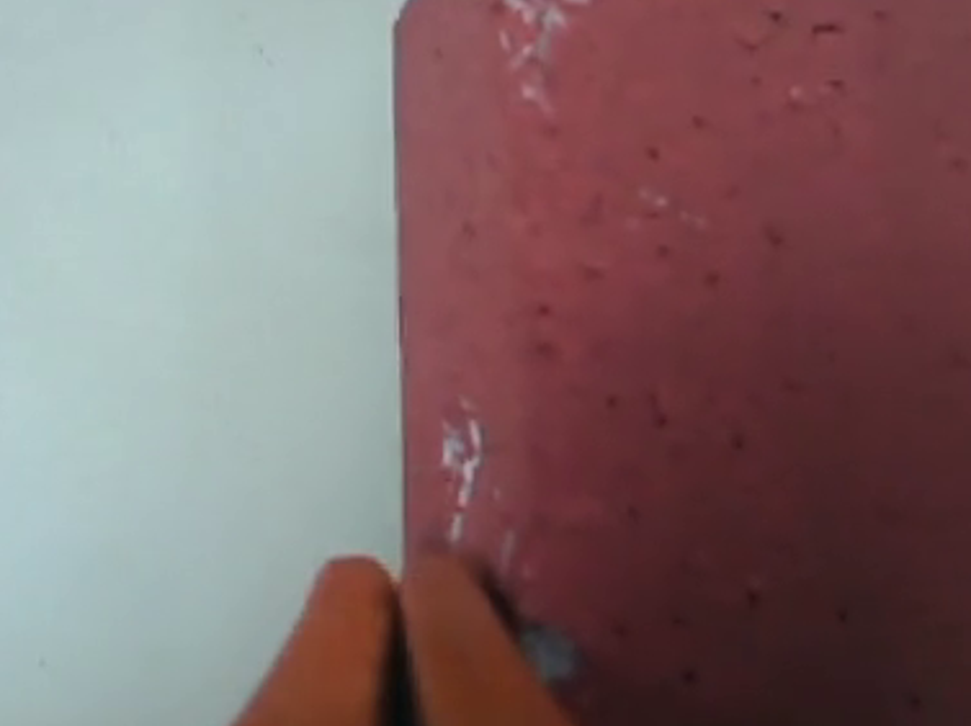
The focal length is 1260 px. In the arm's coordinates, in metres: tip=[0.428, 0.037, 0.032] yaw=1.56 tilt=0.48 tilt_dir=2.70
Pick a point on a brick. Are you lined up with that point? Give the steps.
Brick: at (799, 408)
Where the gripper would land: (316, 592)
Gap right in the image: about 0.033 m
Gap up in the image: about 0.024 m
Image right, in the arm's axes = (cos(yaw), sin(yaw)) = (cos(1.56), sin(1.56)) = (0.011, 1.000)
Image up, in the arm's axes = (-sin(yaw), cos(yaw)) = (-1.000, 0.011)
Move = gap right * image right + gap up * image up = 0.033 * (0.011, 1.000) + 0.024 * (-1.000, 0.011) = (-0.024, 0.033) m
Target = tip + move = (0.428, 0.037) + (-0.024, 0.033) = (0.404, 0.070) m
Length of the move = sqrt((-0.024)^2 + 0.033^2) = 0.041 m
Lined up (within 0.02 m)? 0.041 >= 0.02, so no
